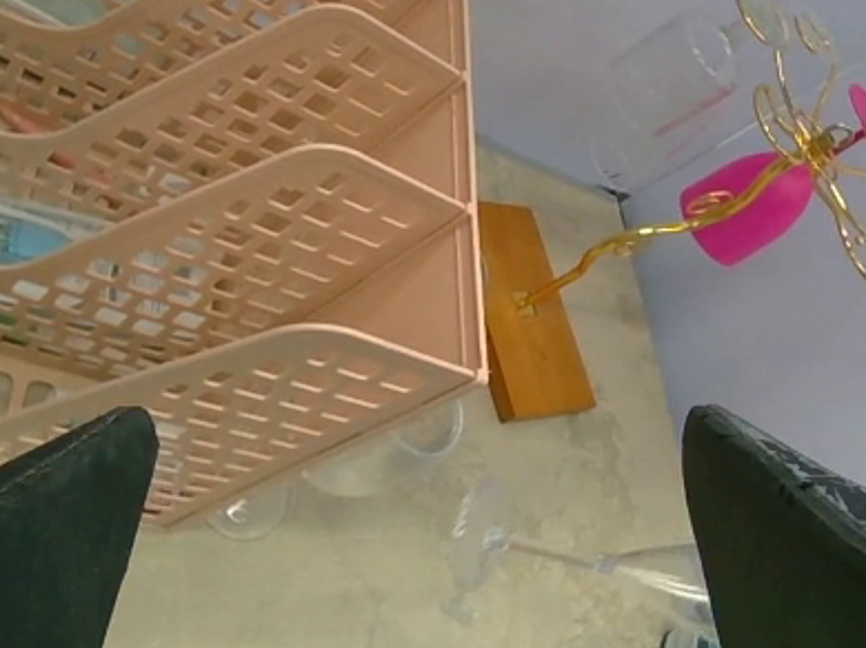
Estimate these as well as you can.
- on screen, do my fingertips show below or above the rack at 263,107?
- below
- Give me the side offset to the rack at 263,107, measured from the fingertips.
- left 9.1 centimetres
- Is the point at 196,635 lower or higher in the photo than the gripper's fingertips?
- lower
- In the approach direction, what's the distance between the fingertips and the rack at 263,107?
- about 27.7 centimetres
